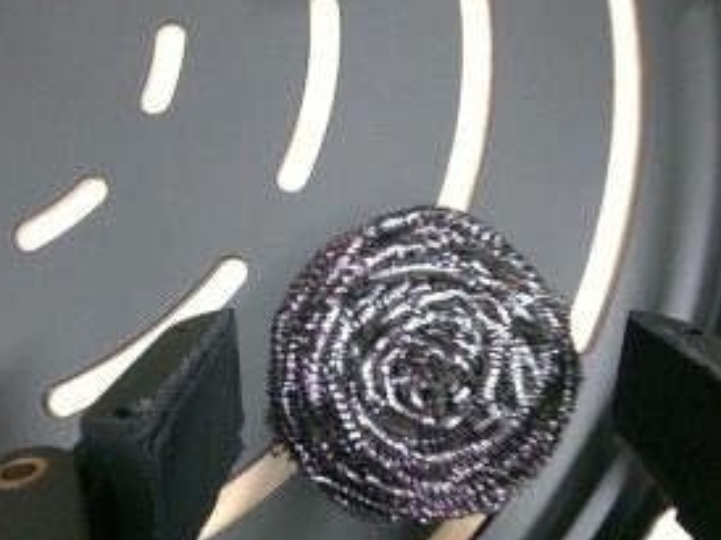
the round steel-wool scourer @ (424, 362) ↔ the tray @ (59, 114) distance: 11.8 centimeters
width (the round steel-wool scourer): 5.6 centimeters
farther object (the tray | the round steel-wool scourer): the tray
